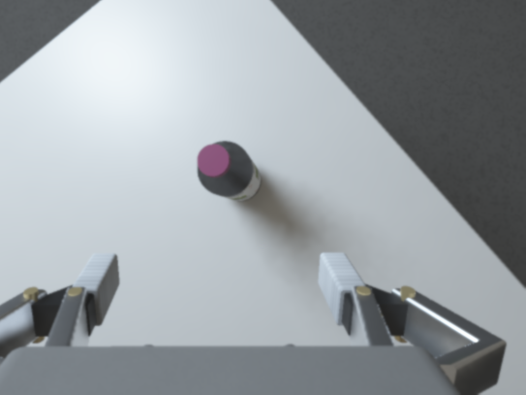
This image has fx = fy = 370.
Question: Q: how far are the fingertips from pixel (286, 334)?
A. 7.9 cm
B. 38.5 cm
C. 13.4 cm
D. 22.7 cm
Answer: B

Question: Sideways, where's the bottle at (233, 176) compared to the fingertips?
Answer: 1.6 cm to the right

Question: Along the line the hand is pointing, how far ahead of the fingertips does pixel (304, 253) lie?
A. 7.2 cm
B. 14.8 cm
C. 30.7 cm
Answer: C

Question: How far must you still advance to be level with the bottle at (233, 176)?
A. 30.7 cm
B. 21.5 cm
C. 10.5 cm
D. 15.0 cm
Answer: B

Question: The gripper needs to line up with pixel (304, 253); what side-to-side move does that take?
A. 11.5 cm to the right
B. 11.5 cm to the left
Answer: A

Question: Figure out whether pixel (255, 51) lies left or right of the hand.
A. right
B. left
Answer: A

